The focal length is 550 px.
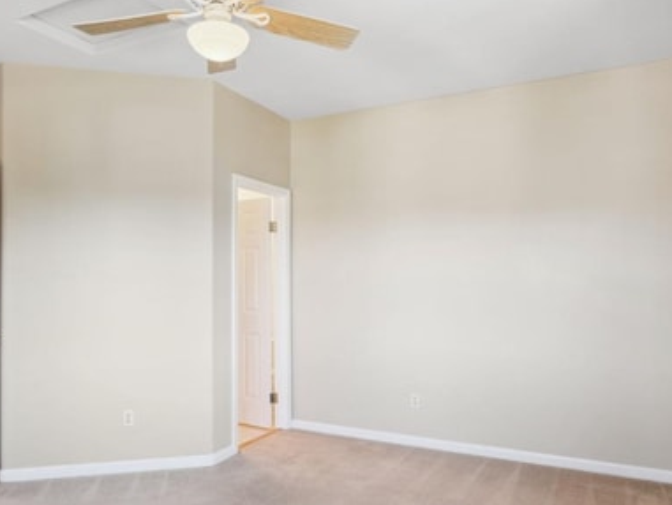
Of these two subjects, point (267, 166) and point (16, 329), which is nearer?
point (16, 329)

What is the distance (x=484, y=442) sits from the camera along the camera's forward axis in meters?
4.09

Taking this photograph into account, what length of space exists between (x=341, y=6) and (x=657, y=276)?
2601 mm

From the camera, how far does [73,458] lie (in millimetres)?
3580

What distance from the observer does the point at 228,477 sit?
3.59 metres

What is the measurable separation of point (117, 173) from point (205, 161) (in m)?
0.60

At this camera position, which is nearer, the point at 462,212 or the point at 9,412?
the point at 9,412

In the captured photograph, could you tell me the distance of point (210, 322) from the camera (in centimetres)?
387

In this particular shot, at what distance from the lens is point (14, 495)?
3.24 meters

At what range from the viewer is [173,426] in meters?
3.77

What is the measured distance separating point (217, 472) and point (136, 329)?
44.5 inches

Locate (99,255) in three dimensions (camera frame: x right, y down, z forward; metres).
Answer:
(-1.62, 0.02, 3.71)

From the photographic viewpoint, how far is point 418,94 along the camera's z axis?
432 cm

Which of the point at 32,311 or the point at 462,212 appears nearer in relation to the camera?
the point at 32,311

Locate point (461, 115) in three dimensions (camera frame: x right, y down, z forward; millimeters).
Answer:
(945, -1030, 4291)

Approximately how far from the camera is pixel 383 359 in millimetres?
4523

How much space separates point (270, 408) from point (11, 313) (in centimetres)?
225

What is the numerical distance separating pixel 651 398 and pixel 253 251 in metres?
3.28

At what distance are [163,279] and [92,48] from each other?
1.53 m

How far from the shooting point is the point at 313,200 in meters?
4.88

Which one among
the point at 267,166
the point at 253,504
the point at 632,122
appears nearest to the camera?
the point at 253,504

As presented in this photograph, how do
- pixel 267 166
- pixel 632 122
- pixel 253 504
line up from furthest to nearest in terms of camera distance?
1. pixel 267 166
2. pixel 632 122
3. pixel 253 504

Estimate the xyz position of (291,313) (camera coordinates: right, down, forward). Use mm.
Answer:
(-401, 553, 4912)
